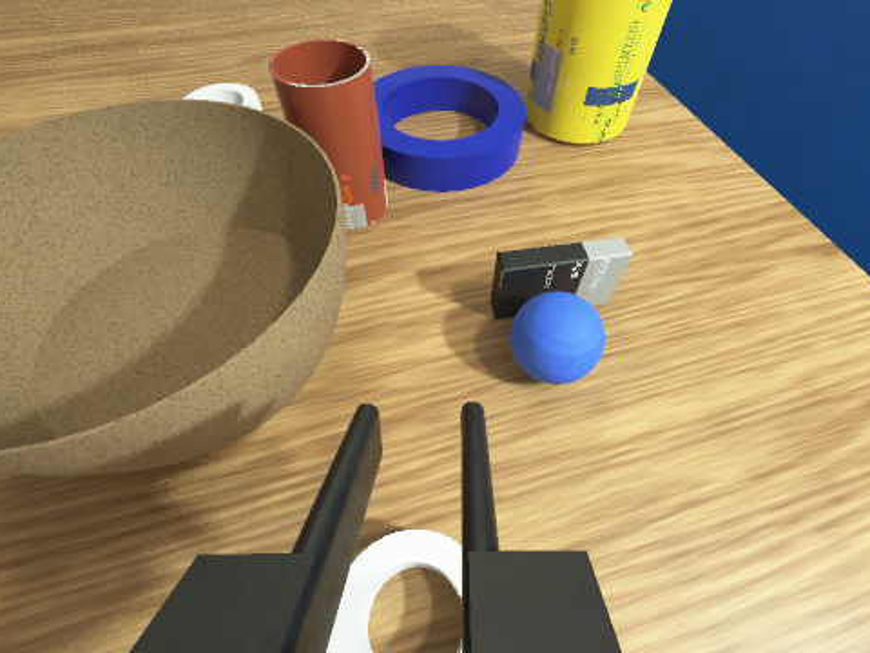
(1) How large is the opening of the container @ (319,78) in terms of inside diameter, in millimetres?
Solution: 41 millimeters.
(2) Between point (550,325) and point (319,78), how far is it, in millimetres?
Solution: 171 millimeters.
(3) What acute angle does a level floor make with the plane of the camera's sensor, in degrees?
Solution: 34°.
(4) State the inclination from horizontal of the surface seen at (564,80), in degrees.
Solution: 90°.
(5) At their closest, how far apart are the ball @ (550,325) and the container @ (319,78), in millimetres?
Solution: 109 millimeters.
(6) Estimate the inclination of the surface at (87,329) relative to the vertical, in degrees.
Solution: 90°.
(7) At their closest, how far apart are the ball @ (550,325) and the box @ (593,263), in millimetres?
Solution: 7 millimeters.
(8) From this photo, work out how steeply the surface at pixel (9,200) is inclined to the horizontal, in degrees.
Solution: 80°.
